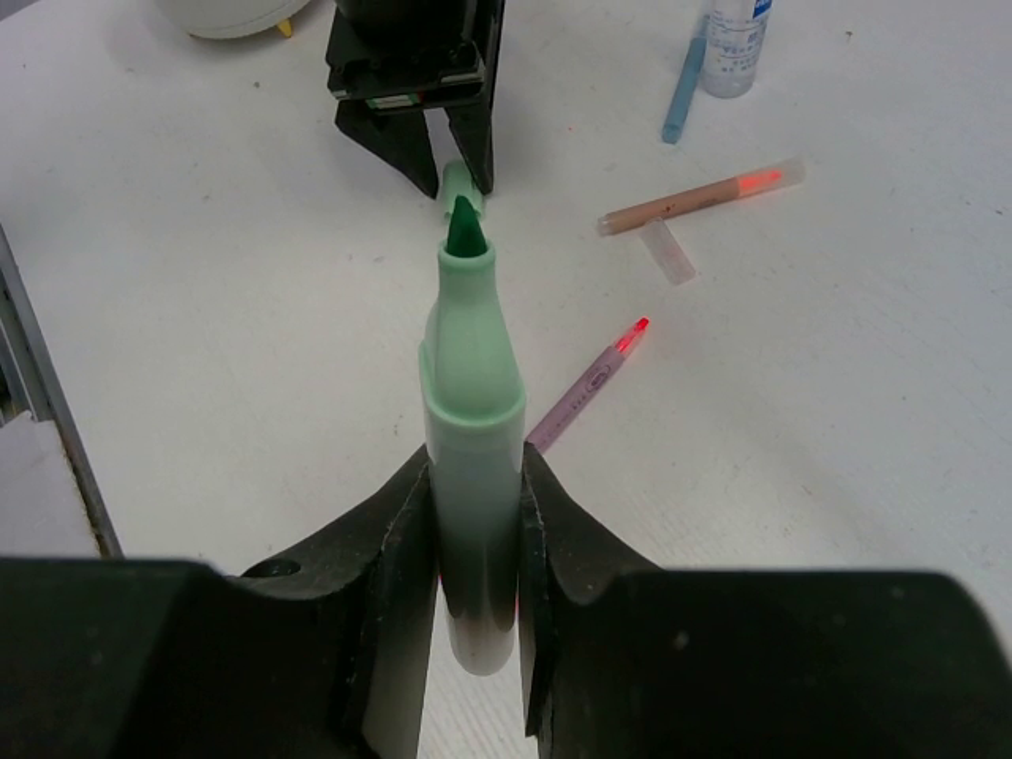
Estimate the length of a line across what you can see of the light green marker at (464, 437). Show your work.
Real size ≈ 1.5 cm
Edge pixels: (426, 441), (522, 431)
Size in the image = sqrt((522 - 426)^2 + (441 - 431)^2) = 97 px
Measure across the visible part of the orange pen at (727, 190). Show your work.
Real size ≈ 12.4 cm
Edge pixels: (597, 229), (804, 168)
Size in the image = sqrt((804 - 597)^2 + (229 - 168)^2) = 216 px
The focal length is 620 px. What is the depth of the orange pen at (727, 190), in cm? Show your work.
Distance = focal length * real size / size in the image = 620 * 12.4 / 216 = 35.6 cm
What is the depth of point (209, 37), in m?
0.46
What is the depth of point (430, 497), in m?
0.11
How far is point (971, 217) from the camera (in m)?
0.33
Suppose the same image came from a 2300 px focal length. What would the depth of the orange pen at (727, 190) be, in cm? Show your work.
Distance = focal length * real size / size in the image = 2300 * 12.4 / 216 = 132.0 cm
